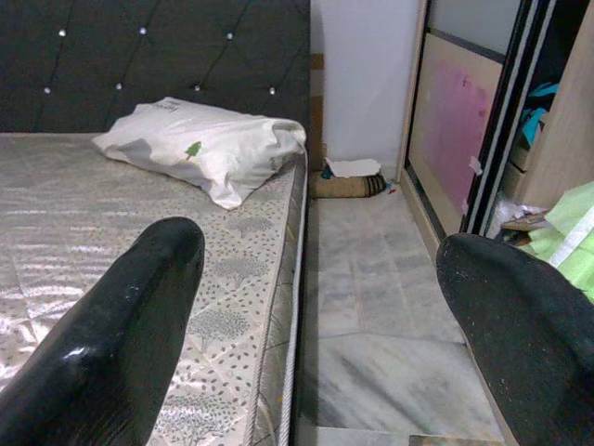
> Between pixel (151, 272) and pixel (557, 124), which is at greater depth?
pixel (557, 124)
> which is nearer, pixel (248, 339) or pixel (233, 258)
pixel (248, 339)
> Where along the depth axis is pixel (526, 355), counting from the camera?
6.8 centimetres
> I want to know how far pixel (557, 124) is from pixel (526, 355).
108.6 centimetres
> What's the camera depth reading for pixel (374, 263)?
131.7 centimetres
> Range to pixel (219, 286)?
68.9 centimetres
> distance pixel (233, 258) and pixel (374, 263)
68.6 centimetres
